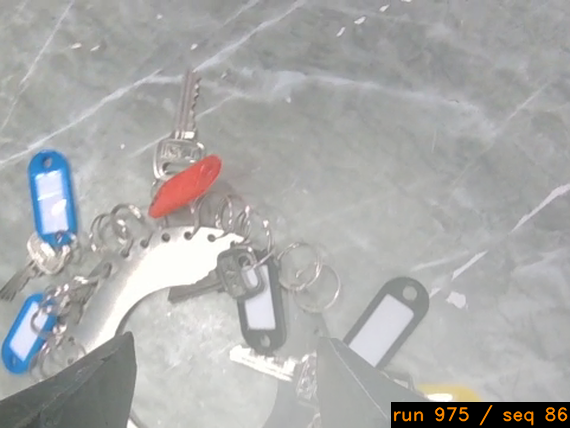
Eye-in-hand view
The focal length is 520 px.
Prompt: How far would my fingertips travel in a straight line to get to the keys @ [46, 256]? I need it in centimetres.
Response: About 15.9 cm.

